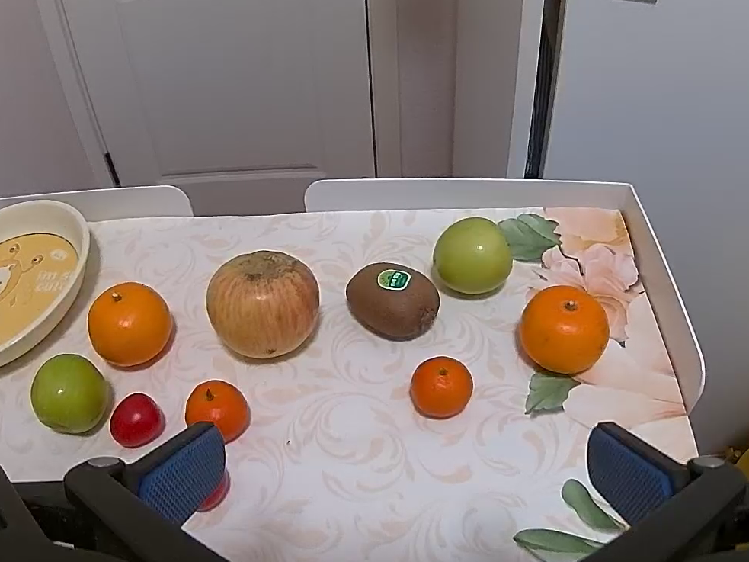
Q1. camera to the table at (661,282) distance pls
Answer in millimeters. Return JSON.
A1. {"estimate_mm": 385}

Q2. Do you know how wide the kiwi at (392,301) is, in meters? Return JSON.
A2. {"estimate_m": 0.065}

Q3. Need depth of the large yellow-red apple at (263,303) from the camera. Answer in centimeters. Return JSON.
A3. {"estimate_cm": 33.9}

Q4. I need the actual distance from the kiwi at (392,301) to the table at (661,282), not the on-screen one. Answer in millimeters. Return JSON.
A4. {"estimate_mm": 197}

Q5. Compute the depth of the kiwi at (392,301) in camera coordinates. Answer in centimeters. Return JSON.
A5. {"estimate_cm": 37.1}

